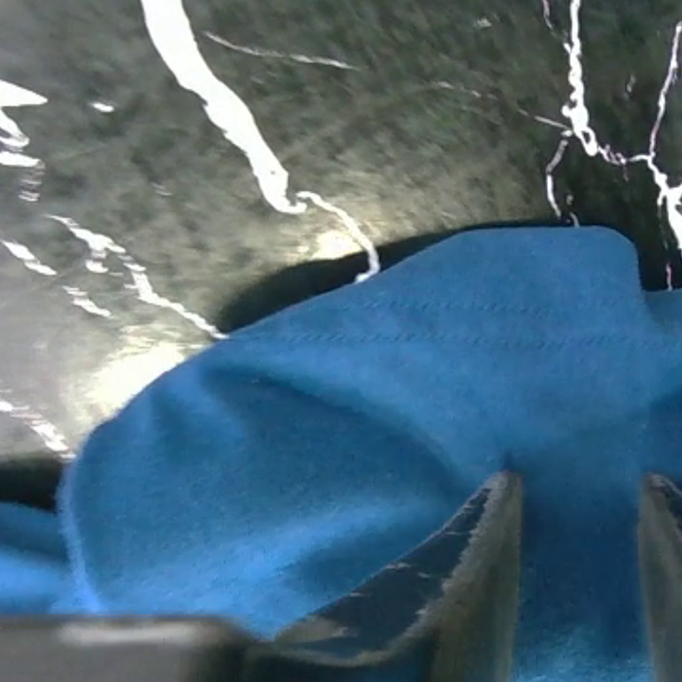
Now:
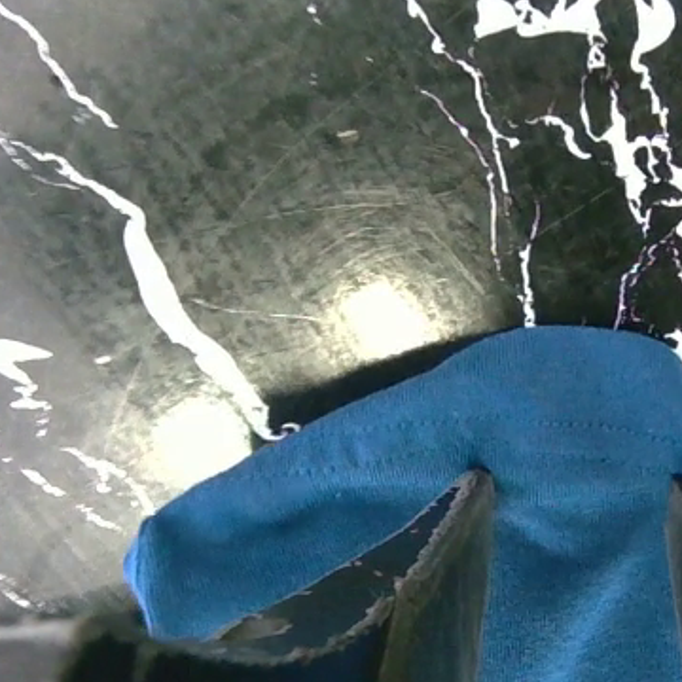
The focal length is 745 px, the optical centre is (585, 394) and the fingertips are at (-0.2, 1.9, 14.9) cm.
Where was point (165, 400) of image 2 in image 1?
[171, 160]
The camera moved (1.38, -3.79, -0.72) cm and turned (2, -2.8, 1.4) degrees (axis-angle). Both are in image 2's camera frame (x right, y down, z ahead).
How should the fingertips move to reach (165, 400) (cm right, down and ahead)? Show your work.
Same point in image 1: (171, 160)
Lens distortion: small
Corrected for the turn = (171, 160) rotated by (-2, 2.8, -1.4) degrees = (216, 203)
Shift in y = 203 − 400 = -197 px
Pixels from centre = 203 − 394 = -191 px
Depth = (focal length × move down − pixels from centre × move ahead) / shift = (745 × (-3.79) − (-191) × (-0.72)) / (-197) = (-2823.55 − 137.52) / (-197) = -2961.07 / (-197) = 15.0 cm
Right of the camera = (x − centre x) × depth / focal length = (165 − 585) × 15.0 / 745 = -8.5 cm
Down from the camera = (y − centre y) × depth / focal length = (400 − 394) × 15.0 / 745 = 0.1 cm
From the fingertips = (right, down, depth) − fingertips = (-8.5, 0.1, 15.0) − (-0.2, 1.9, 14.9) = (-8.3, -1.8, 0.1) cm
Between the fingers? no
